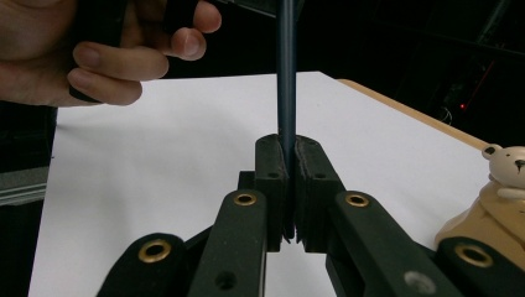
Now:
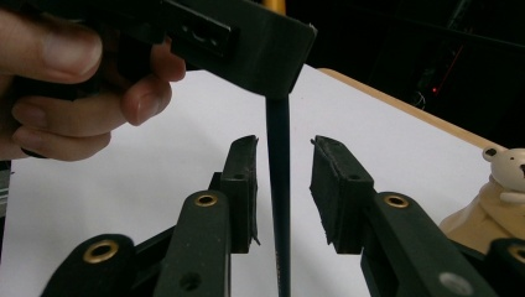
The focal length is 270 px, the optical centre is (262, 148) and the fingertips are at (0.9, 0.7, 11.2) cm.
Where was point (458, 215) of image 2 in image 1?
[462, 216]
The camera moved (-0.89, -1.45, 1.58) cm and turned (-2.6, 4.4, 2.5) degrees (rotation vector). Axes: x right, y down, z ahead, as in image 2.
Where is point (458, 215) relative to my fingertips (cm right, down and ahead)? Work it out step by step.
Match in image 1: (462, 216)
Lens distortion: small
With the camera's turn undone = (462, 216) rotated by (2.6, -4.4, -2.5) degrees = (432, 192)
Shift in x = 432 - 458 = -26 px
Pixels from centre = 432 - 262 = 170 px
Depth = (focal length × move right - pixels from centre × move ahead) / shift = (270 × (-0.89) - 170 × 1.58) / (-26) = (-240.3 - 268.6) / (-26) = -508.9 / (-26) = 19.6 cm
Right of the camera ≈ 14.4 cm
Down from the camera ≈ 5.0 cm
Offset = (right, down, depth) - fingertips = (14.4, 5.0, 19.6) - (0.9, 0.7, 11.2) = (13.5, 4.3, 8.4) cm
Between the fingers? no
